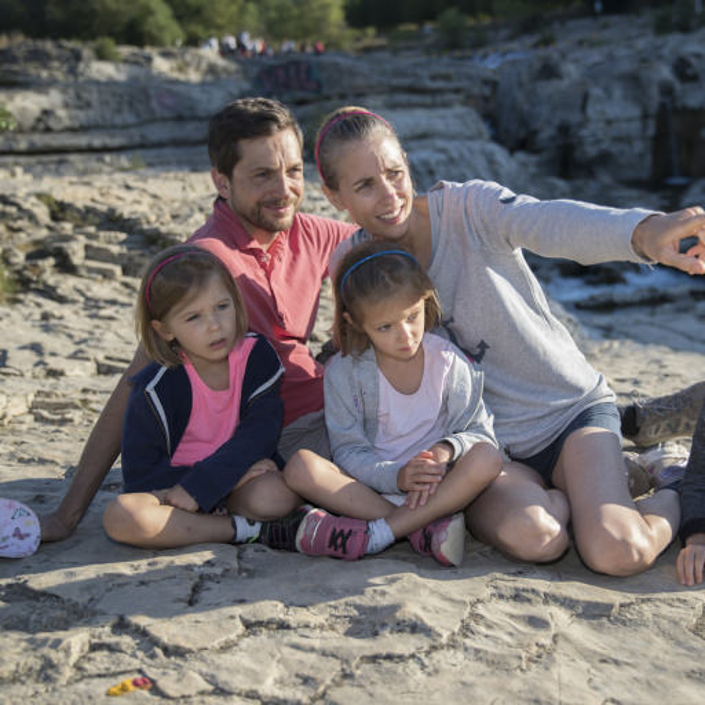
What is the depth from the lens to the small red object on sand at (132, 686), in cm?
171.4
